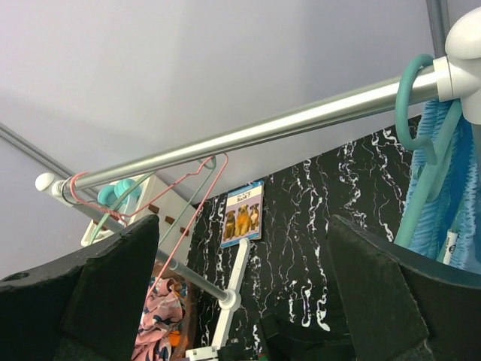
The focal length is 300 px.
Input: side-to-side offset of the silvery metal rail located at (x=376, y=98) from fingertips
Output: 8.3 centimeters right
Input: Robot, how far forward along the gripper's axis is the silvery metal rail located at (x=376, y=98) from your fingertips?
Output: about 7.3 centimeters
